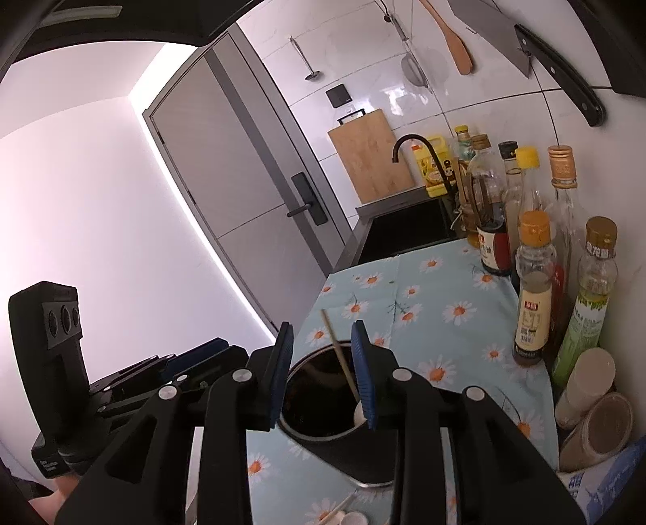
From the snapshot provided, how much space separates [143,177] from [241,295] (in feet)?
3.584

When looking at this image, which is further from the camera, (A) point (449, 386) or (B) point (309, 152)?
(B) point (309, 152)

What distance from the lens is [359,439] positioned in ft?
0.461

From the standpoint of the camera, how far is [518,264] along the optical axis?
0.200 metres

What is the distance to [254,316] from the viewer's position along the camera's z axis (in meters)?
1.810

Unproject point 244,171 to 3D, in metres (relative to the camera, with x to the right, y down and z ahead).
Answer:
(-0.406, -0.516, 1.217)

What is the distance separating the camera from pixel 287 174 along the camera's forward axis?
1.160 metres

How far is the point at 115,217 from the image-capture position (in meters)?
1.031

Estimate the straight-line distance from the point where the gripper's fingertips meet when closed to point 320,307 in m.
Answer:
0.489

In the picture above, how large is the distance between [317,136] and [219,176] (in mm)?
630

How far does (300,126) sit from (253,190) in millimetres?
444

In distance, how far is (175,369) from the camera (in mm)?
147

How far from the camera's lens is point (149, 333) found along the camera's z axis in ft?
3.661

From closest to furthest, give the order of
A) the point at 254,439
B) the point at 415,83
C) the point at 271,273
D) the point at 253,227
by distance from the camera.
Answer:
the point at 254,439
the point at 415,83
the point at 253,227
the point at 271,273

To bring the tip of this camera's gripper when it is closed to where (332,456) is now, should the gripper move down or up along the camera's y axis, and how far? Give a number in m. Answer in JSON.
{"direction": "down", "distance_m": 0.113}

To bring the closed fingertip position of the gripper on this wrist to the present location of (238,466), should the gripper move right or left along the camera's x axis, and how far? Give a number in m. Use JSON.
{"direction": "left", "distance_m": 0.020}

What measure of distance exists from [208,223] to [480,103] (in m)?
1.555

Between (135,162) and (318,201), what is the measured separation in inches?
48.21

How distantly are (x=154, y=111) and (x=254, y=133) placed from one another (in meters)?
0.852

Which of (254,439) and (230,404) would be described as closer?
(230,404)

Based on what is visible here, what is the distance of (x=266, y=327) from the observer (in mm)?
1858

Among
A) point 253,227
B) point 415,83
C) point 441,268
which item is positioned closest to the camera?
point 441,268

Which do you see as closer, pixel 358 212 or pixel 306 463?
pixel 306 463

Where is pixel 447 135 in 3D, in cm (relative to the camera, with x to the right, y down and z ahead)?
(52.0, -54.5, 81.3)

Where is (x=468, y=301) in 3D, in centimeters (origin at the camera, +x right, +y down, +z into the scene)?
(26.7, 5.9, 38.7)

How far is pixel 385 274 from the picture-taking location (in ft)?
1.988

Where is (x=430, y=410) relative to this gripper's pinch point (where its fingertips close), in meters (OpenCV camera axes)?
(0.032, 0.006, -0.069)
